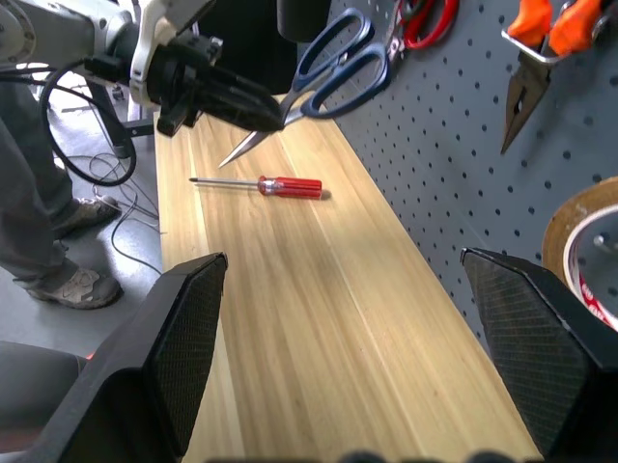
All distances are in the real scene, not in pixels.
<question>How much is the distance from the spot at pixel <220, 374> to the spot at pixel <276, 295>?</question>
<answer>Looks like 9.6 centimeters.</answer>
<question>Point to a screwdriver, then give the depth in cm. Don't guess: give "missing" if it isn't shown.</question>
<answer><261, 184>, 50.6 centimeters</answer>
